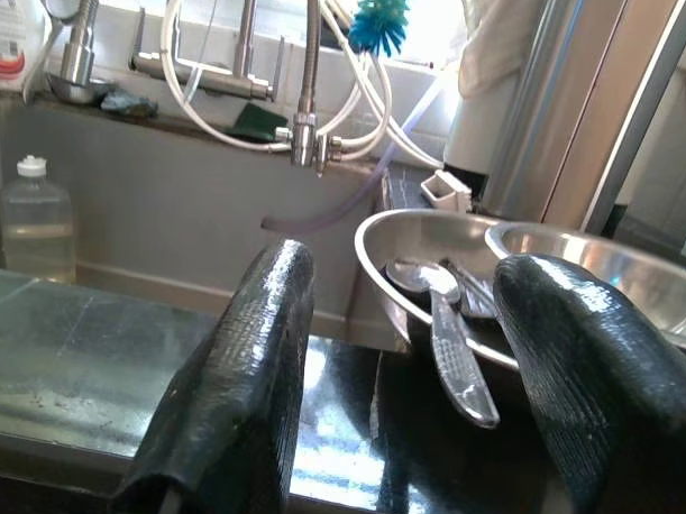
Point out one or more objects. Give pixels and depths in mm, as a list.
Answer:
- bottle (36, 220): 556 mm

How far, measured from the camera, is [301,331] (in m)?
0.078

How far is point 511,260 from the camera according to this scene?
0.095m

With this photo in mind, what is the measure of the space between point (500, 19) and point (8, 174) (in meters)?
0.634

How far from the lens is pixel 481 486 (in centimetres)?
13.4

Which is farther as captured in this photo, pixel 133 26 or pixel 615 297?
pixel 133 26

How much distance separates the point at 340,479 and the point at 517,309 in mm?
74

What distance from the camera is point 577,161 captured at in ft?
1.207

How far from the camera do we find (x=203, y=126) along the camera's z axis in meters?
0.548

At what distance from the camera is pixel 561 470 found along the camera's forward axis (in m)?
0.071

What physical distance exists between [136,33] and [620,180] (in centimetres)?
59.3

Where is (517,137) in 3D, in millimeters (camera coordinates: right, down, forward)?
(149, -102, 387)

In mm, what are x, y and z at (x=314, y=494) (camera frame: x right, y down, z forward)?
(-8, 64, 122)

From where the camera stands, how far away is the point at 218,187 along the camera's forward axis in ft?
1.935

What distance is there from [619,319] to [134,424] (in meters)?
0.123

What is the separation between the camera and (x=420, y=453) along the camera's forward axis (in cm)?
14.1

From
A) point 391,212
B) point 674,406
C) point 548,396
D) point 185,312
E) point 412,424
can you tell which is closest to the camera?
point 674,406

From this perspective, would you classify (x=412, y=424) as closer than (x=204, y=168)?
Yes
